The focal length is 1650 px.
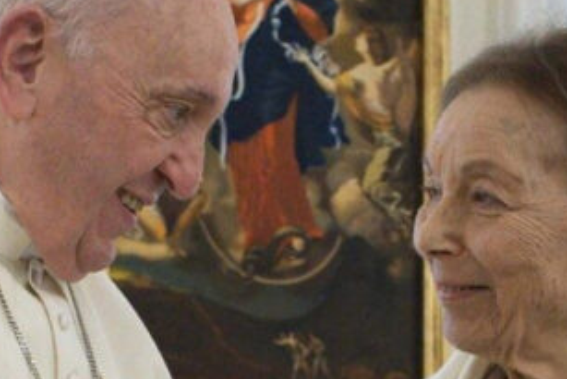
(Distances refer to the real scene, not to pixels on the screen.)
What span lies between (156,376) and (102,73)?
674 millimetres

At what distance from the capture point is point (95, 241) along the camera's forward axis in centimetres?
235

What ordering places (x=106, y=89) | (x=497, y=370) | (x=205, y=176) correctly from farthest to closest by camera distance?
(x=205, y=176)
(x=497, y=370)
(x=106, y=89)

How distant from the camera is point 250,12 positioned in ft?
17.9

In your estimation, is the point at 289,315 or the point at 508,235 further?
the point at 289,315

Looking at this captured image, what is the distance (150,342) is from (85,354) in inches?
9.9

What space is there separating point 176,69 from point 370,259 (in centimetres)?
335

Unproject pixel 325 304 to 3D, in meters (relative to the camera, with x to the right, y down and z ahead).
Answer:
(0.14, 0.38, 5.54)

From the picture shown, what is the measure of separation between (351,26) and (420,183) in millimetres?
579

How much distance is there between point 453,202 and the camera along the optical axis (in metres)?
2.64

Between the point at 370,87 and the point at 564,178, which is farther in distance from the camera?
the point at 370,87

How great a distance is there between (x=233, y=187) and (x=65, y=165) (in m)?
3.17

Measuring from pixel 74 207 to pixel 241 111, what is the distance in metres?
3.16

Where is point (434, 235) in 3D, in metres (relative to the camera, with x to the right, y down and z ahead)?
(0.24, 0.07, 2.62)

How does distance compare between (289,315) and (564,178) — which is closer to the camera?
(564,178)

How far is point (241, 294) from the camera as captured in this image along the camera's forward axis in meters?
5.44

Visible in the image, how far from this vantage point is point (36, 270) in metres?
2.45

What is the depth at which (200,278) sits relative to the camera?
5.39 m

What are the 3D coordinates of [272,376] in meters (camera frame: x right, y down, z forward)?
(-0.04, 0.62, 5.44)

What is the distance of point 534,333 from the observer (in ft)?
8.48

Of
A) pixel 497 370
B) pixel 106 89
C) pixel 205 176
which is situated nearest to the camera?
pixel 106 89

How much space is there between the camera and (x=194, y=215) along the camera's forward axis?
5.39 metres

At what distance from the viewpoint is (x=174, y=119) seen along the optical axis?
2.30m
